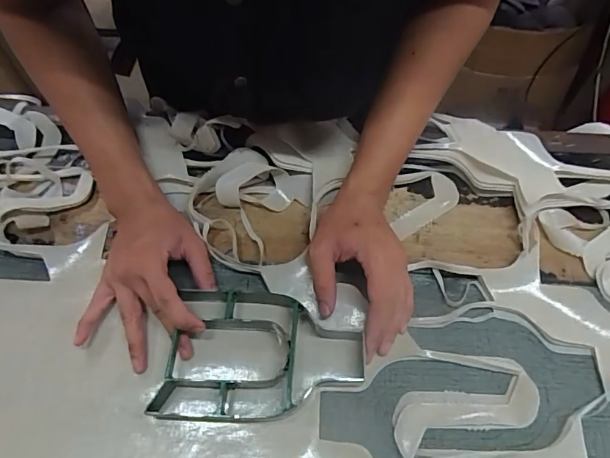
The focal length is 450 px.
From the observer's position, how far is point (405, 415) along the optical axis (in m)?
0.400

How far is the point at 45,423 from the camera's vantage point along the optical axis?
1.307 feet

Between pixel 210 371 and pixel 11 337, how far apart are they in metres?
0.194

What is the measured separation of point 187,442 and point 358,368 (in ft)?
0.539

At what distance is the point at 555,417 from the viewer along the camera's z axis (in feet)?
1.310

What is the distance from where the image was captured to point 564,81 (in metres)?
1.640

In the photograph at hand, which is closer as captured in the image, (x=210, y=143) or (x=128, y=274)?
(x=128, y=274)

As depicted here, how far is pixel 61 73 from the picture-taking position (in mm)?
443

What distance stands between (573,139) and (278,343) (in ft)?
1.321

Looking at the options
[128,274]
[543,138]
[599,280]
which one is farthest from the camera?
[543,138]

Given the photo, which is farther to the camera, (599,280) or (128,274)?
(599,280)

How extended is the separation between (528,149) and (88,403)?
0.510m

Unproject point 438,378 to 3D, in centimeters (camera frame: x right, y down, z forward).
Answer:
(12.2, 13.7, 41.7)

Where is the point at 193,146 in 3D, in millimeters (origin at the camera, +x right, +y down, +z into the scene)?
(-122, -90, 496)

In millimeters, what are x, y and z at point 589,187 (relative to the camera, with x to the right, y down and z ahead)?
(321, -47, 512)

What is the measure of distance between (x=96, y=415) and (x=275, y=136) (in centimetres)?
32.1

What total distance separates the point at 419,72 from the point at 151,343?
0.362 meters

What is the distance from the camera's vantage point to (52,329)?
1.419 ft

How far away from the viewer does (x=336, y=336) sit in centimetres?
43.2

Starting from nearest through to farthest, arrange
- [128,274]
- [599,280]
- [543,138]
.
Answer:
[128,274], [599,280], [543,138]

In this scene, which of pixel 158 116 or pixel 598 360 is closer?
pixel 598 360

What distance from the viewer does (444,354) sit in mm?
422

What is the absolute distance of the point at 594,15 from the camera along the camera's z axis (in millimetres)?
1565
